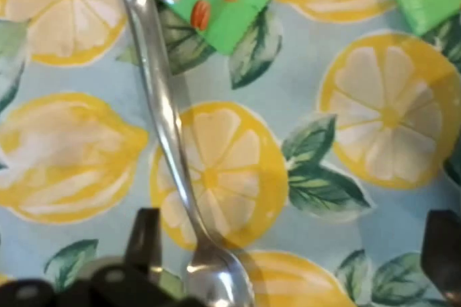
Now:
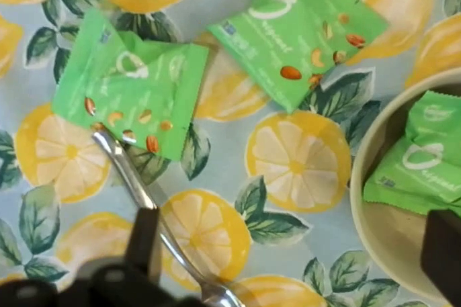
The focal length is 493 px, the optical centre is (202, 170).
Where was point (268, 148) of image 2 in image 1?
[359, 78]
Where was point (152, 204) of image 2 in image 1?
[169, 108]
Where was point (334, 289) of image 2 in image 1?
[373, 297]
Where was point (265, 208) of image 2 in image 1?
[324, 162]
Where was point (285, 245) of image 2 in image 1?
[330, 221]
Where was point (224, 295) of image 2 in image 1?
[227, 267]
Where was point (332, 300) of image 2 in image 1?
out of view
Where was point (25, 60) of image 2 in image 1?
out of view
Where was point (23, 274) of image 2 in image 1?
out of view
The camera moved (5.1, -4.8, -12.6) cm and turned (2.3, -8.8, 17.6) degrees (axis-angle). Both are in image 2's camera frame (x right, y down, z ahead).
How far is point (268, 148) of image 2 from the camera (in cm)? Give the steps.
Match in image 1: (359, 78)
Lens distortion: small
Without the rotation = (359, 78) rotated by (-2.3, 8.8, -17.6) degrees = (409, 36)
Parallax in x = 409 − 268 = 141 px
Pixels from centre = 409 − 202 = 207 px
Depth = (focal length × move right − pixels from centre × move ahead) ÷ parallax = (493 × 5.1 − 207 × (-12.6)) ÷ 141 = (2514.3 − (-2608.2)) ÷ 141 = 5122.5 ÷ 141 = 36.3 cm
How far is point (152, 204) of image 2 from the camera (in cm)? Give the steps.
Match in image 1: (169, 108)
Lens distortion: small
Without the rotation = (169, 108) rotated by (-2.3, 8.8, -17.6) degrees = (230, 129)
Parallax in x = 230 − 152 = 78 px
Pixels from centre = 230 − 202 = 28 px
Depth = (focal length × move right − pixels from centre × move ahead) ÷ parallax = (493 × 5.1 − 28 × (-12.6)) ÷ 78 = (2514.3 − (-352.8)) ÷ 78 = 2867.1 ÷ 78 = 36.8 cm
